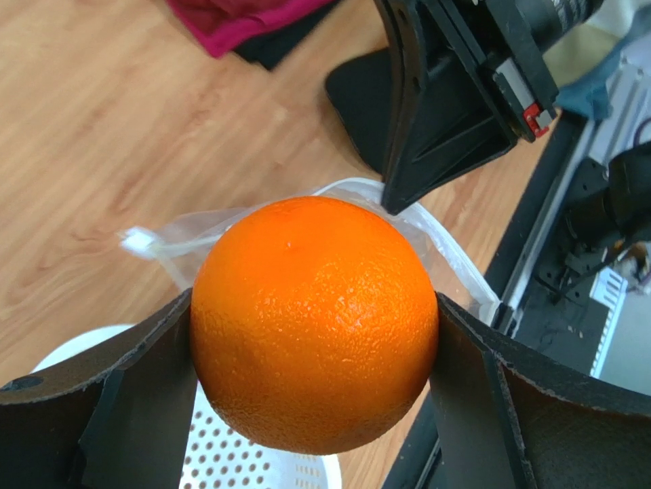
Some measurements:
Q1. From the spot at pixel [466, 232], how far is the spot at pixel [131, 386]?
[A] 18.8 inches
[B] 27.5 inches
A1. [A]

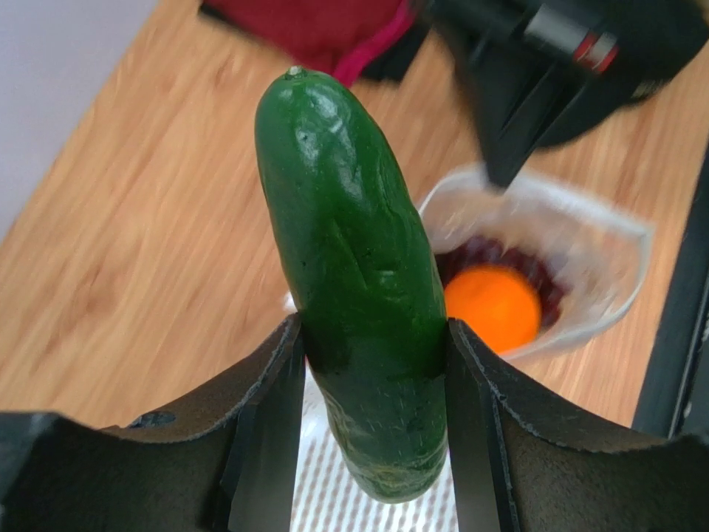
Q2. From the spot at pixel [447, 321], how far is the spot at pixel [339, 303]?
[A] 2.9 inches
[B] 1.4 inches
[C] 0.3 inches
[D] 0.6 inches
A2. [B]

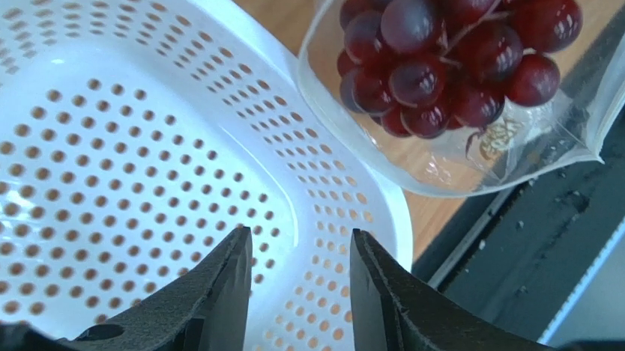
Q3. From the spot at pixel [196, 230], how far is the spot at pixel [324, 235]?
[A] 7.9 inches
[B] 5.0 inches
[C] 3.1 inches
[D] 12.5 inches
A3. [C]

